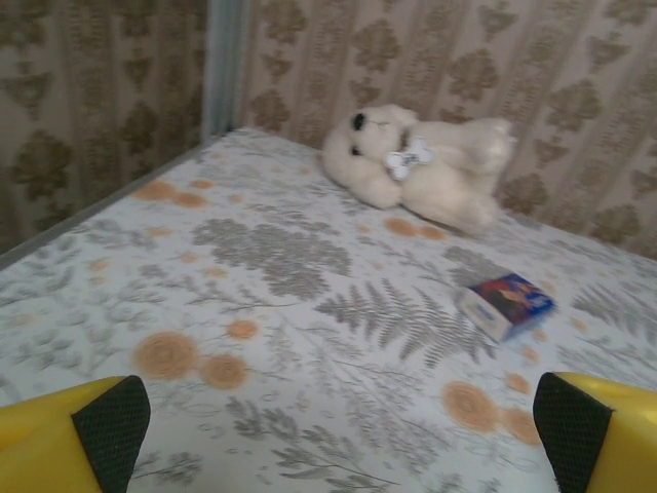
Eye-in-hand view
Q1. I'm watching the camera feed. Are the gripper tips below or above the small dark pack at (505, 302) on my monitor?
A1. below

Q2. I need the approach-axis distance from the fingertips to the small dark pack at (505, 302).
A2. 0.229 meters

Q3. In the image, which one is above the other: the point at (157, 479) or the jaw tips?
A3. the jaw tips

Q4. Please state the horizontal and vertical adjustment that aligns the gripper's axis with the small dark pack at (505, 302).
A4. 0.152 meters right, 0.127 meters down

